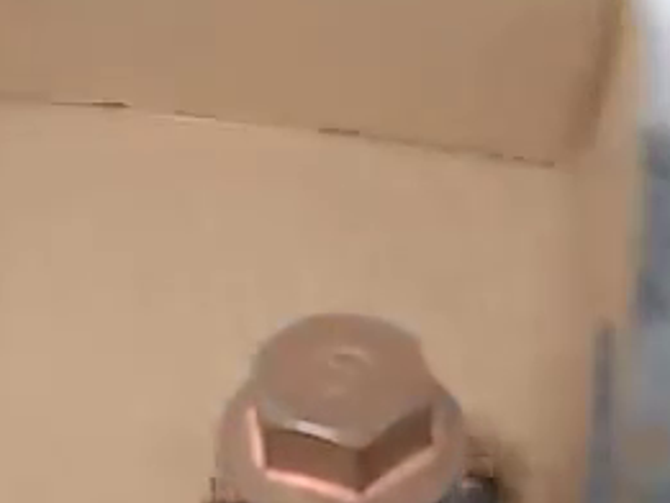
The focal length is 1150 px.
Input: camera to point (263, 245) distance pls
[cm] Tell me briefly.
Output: The camera sees point (263, 245) at a depth of 29.9 centimeters.
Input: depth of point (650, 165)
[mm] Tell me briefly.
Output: In camera coordinates, point (650, 165) has a depth of 319 millimeters.
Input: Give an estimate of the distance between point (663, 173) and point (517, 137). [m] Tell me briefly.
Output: The straight-line distance between point (663, 173) and point (517, 137) is 0.046 meters.
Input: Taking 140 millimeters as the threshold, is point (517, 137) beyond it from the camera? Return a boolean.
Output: True
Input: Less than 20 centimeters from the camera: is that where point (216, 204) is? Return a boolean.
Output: False
